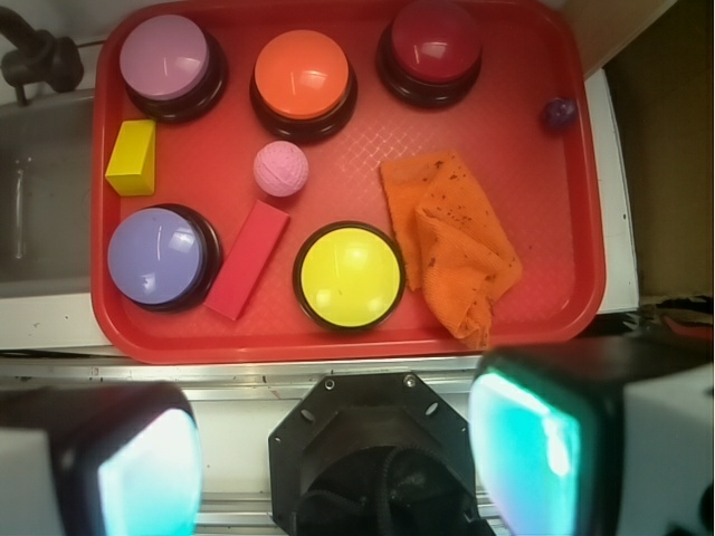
- Is the small pink ball more than 6 cm wide, edge to edge?
- no
- If you measured the red block with a tape, what would you get along its longest side in centimeters? Use a full sentence.
- In the real world, the longest dimension of the red block is about 8.9 cm.
- If you stretched a string from the red tray at <580, 223> straight to the red block at <247, 259>, how long would it be in centimeters? Use a full sentence.
- The Euclidean distance from the red tray to the red block measures 26.9 cm.
- What's the distance between the small pink ball at <280, 170> and the pink button at <165, 57> in centimeters? Use a full sentence.
- Between the small pink ball and the pink button at <165, 57>, the distance is 12.8 cm.
- How wide do my fingers need to spread to hold the red block in centimeters? Use a full sentence.
- A gripper closing on the red block needs an opening of about 2.7 cm.
